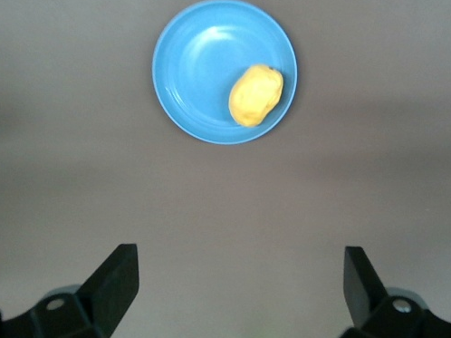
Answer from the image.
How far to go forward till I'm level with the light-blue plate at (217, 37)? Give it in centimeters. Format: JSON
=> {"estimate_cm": 34.3}
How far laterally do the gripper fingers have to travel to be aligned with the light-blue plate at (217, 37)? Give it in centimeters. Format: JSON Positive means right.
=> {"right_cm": -5.5}
